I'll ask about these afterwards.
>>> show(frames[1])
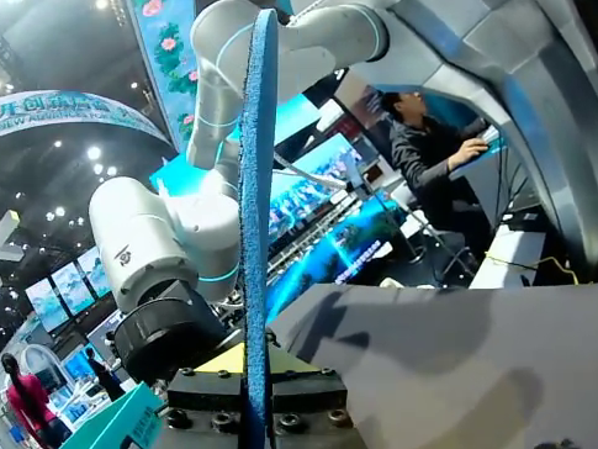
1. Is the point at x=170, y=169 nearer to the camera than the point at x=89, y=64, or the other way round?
point at x=170, y=169
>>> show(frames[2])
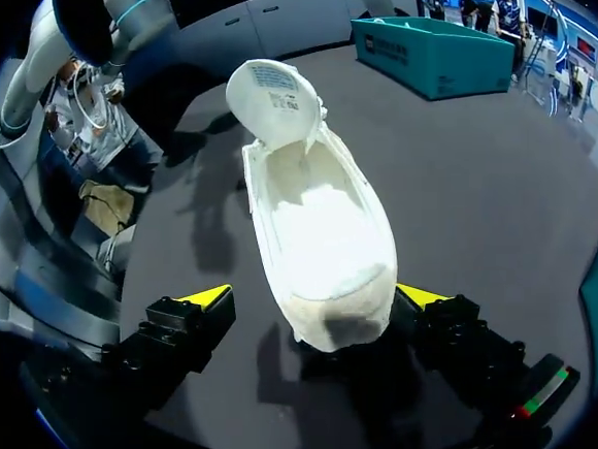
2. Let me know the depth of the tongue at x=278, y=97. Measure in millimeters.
129
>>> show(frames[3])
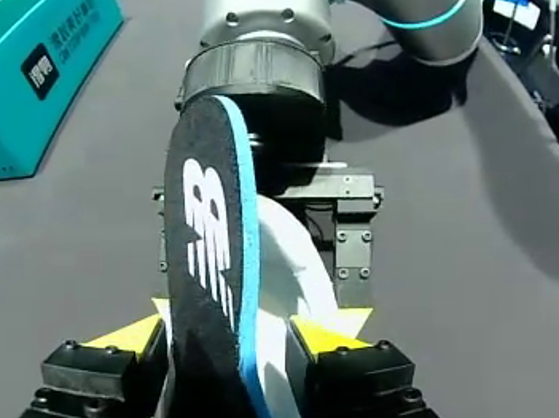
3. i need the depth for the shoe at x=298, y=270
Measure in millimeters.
136
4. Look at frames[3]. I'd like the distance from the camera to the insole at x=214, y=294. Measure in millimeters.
90
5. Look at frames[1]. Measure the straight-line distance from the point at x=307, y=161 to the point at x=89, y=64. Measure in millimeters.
3977
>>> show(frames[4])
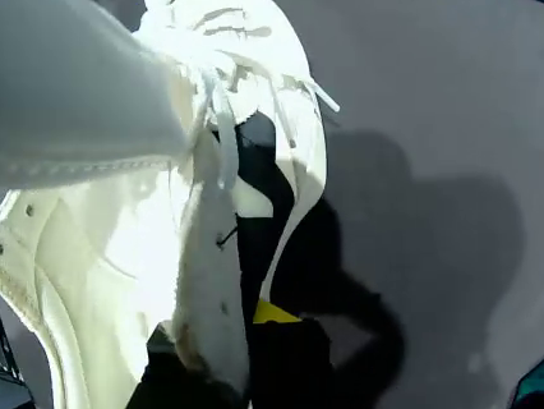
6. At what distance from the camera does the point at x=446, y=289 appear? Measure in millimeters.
154
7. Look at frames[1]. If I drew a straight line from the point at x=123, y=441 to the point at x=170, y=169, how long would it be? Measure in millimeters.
2226
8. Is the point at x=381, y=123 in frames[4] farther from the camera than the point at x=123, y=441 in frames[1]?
No.
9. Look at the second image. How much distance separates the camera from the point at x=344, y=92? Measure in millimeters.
394
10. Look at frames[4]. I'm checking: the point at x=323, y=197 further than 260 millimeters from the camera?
No.
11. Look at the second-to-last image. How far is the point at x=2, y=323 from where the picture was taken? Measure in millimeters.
213
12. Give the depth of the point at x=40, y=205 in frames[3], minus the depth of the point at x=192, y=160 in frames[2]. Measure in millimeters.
-118
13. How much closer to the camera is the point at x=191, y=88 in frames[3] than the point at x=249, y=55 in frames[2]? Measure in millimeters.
1646
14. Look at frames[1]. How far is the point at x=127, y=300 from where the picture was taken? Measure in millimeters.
199
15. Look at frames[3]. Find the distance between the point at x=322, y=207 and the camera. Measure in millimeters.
189
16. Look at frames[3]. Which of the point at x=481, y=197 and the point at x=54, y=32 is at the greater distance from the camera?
point at x=54, y=32
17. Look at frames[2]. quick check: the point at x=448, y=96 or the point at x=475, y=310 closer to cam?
point at x=475, y=310
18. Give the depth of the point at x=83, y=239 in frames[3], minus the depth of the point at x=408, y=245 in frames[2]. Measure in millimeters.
68
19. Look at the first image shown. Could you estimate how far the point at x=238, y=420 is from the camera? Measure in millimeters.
58
